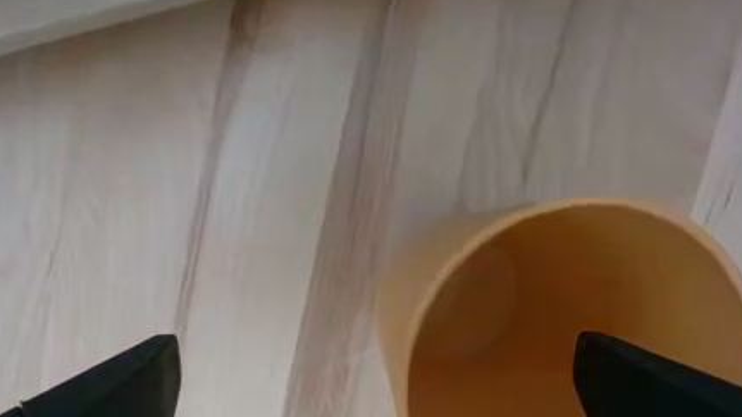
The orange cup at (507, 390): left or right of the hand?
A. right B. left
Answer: A.
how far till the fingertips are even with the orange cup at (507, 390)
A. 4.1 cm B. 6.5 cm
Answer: B.
